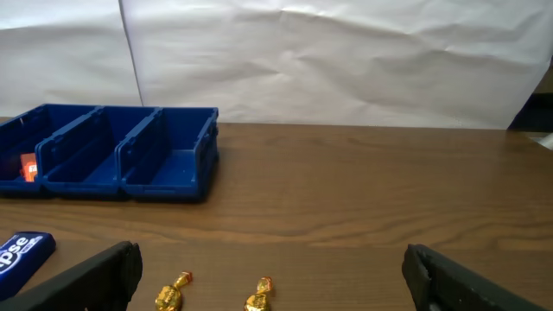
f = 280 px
Would the blue candy wrapper at column 28, row 249 have to move rightward in the picture to reach its centre?
A: no
B: yes
-> B
Is the blue candy wrapper at column 28, row 249's pixel x-coordinate less than half the image width?
A: no
B: yes
-> B
Would a gripper entering from the left border of the photo reach the gold foil-wrapped candy at column 169, row 297 sooner than one entering from the right border?
A: no
B: yes
-> B
Which of the gold foil-wrapped candy at column 169, row 297 or the blue candy wrapper at column 28, row 249 leaves more empty space between itself and the top of the image?
A: the gold foil-wrapped candy
B: the blue candy wrapper
-> A
If the picture were mirrored top-to-bottom, would the blue candy wrapper at column 28, row 249 then sit nearer the top edge than the gold foil-wrapped candy at column 169, row 297?
A: no
B: yes
-> A
